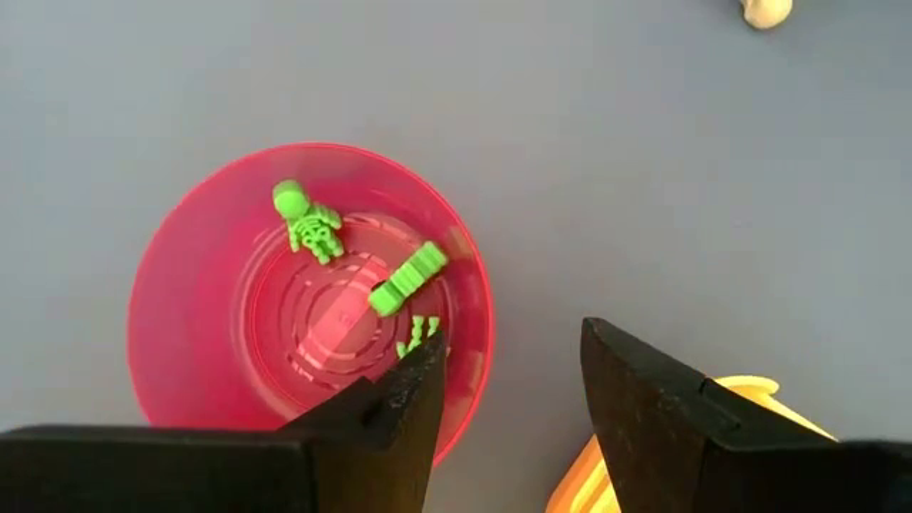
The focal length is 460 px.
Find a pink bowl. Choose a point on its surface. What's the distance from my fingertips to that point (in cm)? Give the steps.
Where the fingertips would meet: at (503, 341), depth ≈ 11.0 cm
Pink bowl: at (187, 287), depth ≈ 16.2 cm
Ahead = object depth - fingertip depth = 16.2 - 11.0 = 5.2 cm
Right of the fingertips ≈ -10.6 cm
Down from the fingertips ≈ -1.0 cm
Total distance = sqrt(ahead^2 + right^2 + down^2) = sqrt(5.2^2 + (-10.6)^2 + (-1.0)^2) = 11.8 cm
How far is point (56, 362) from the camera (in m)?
0.193
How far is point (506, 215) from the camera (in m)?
0.193
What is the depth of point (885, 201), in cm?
19.0
